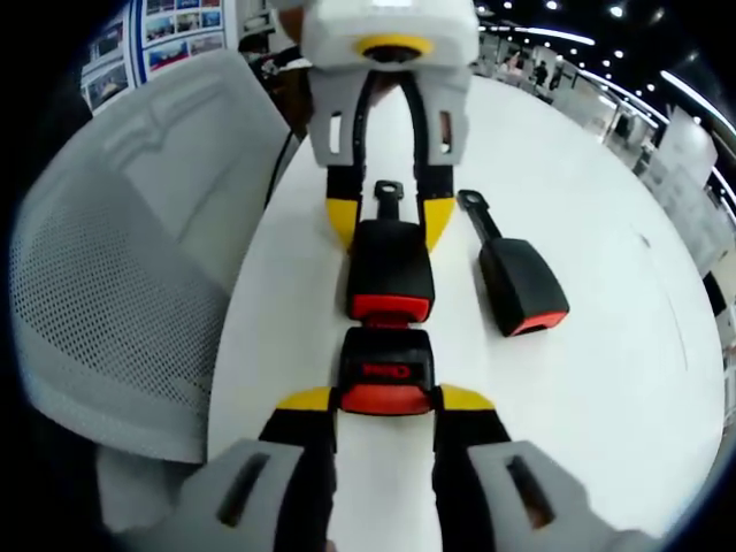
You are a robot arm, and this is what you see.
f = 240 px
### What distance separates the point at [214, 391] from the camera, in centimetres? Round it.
12 centimetres, roughly.

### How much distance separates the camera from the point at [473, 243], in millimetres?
195 millimetres.

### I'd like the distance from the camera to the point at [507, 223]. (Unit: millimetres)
Depth: 213 millimetres.

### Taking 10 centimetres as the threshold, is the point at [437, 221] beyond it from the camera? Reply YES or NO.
YES

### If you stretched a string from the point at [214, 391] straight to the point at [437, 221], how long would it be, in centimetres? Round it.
About 19 centimetres apart.

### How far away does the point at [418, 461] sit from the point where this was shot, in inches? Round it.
It's 4 inches away.

